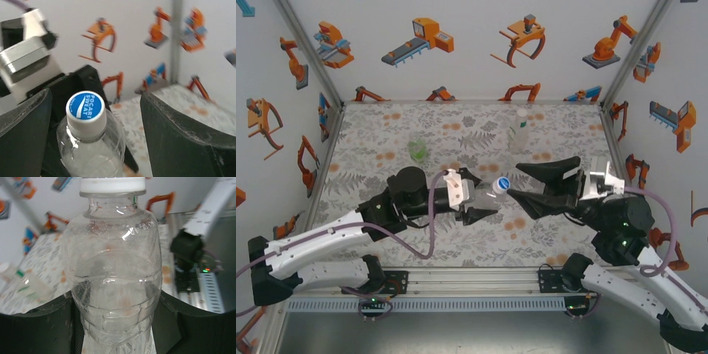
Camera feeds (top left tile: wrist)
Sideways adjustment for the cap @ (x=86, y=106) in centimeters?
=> left by 0.7
